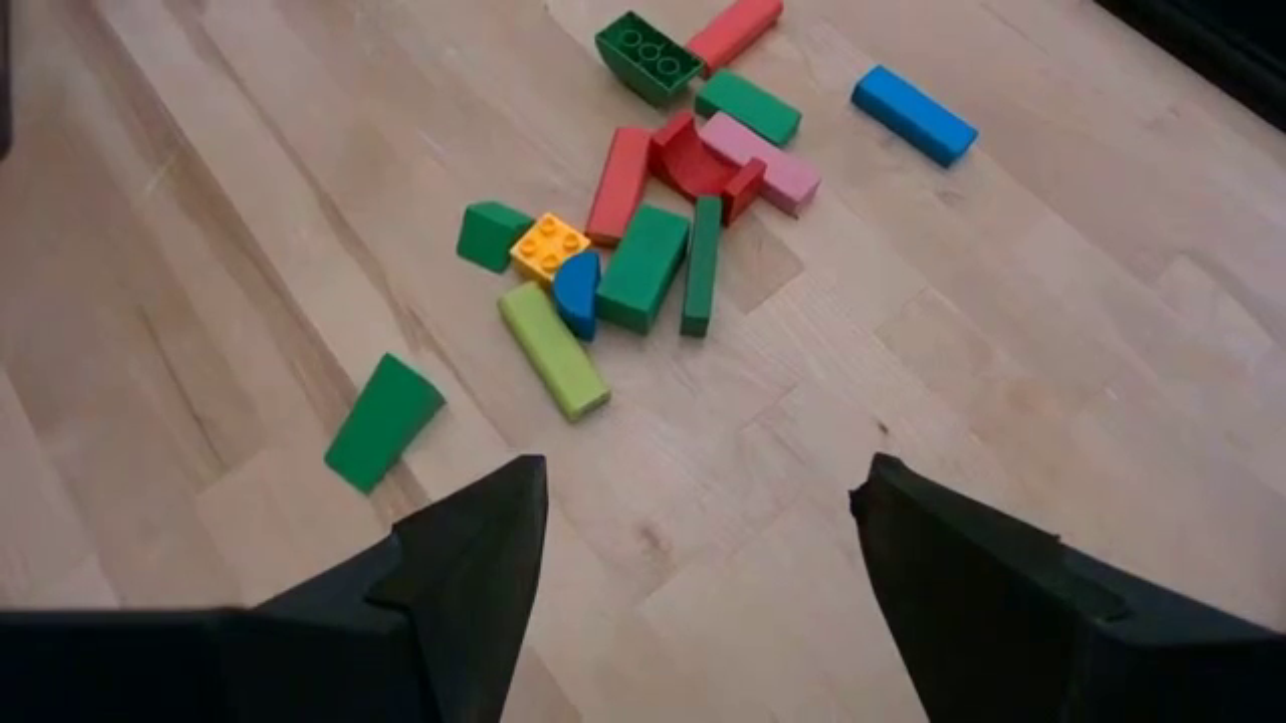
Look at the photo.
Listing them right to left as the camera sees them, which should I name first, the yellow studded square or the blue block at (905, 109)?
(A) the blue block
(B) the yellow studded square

(A) the blue block

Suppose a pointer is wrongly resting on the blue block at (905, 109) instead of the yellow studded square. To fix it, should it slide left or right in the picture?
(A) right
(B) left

(B) left

